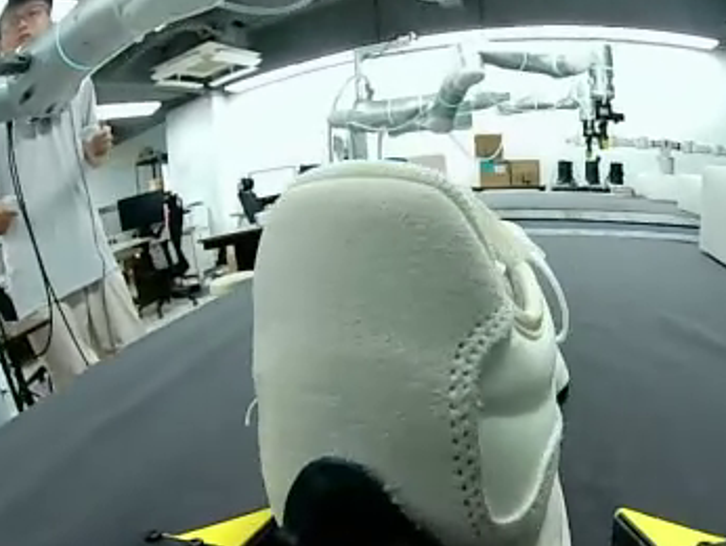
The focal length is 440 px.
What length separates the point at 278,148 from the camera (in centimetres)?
547.9

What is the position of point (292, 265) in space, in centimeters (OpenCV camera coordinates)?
(-1.1, -0.1, 7.1)

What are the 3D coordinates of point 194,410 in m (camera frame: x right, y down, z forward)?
(-0.111, 0.081, 0.257)

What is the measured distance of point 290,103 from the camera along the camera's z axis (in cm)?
529.2

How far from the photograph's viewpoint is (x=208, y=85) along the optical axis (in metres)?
5.14

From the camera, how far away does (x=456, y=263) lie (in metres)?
0.06

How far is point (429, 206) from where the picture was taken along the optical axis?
0.07m

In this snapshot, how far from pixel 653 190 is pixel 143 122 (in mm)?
6558

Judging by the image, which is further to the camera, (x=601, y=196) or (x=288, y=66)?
(x=288, y=66)

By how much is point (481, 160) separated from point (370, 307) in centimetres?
451.5

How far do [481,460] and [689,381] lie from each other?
22.0 cm

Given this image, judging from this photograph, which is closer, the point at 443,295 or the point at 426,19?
the point at 443,295

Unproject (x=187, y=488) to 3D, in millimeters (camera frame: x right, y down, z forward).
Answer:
(-87, 94, 178)

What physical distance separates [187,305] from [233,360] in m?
4.25

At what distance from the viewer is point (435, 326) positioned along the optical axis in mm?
63

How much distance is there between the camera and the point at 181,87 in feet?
16.09

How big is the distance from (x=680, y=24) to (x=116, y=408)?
516.8 cm

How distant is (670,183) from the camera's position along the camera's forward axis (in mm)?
1874

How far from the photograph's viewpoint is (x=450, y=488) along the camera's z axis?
0.195ft

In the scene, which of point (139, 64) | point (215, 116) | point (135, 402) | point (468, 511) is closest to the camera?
point (468, 511)

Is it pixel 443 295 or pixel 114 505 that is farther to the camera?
pixel 114 505

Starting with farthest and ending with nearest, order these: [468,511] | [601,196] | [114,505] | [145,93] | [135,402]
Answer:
[145,93] → [601,196] → [135,402] → [114,505] → [468,511]

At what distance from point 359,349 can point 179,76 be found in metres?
5.60
